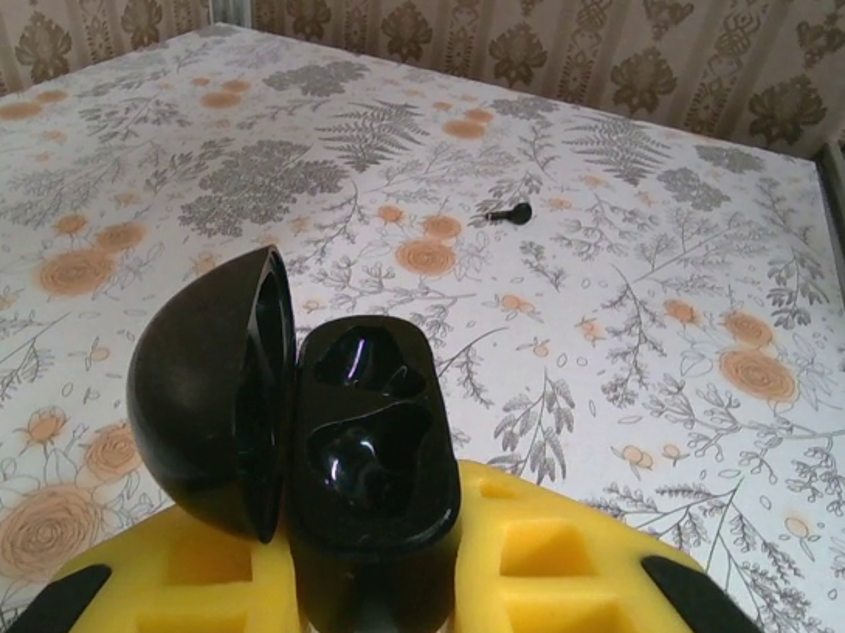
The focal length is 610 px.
1. In 'the lid at (214,356) is ___ the camera than the small black earbud at (521,213)', which phrase, farther from or closer to, would make the sentence wrong?
farther from
2. If a robot misplaced the lid at (214,356) onto the small black earbud at (521,213)'s location, which direction in the image fixes it, right or left?
left
3. Of the lid at (214,356) or the small black earbud at (521,213), which would a left-moving sweep hit last?
the lid
